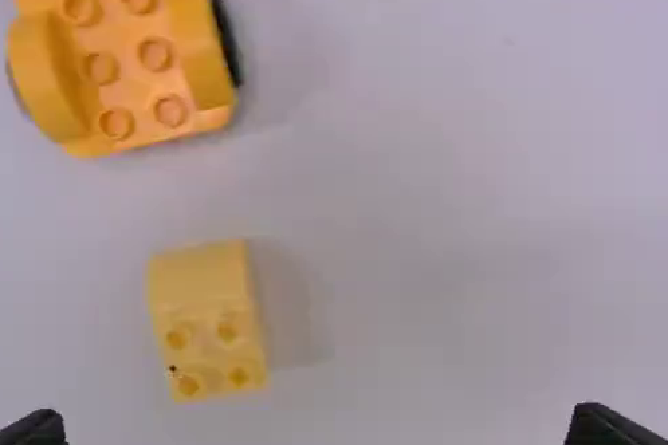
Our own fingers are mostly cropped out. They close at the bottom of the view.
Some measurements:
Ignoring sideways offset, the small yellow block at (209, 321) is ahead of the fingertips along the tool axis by 2.5 in.
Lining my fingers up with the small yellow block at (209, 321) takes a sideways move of 1.3 in to the left.
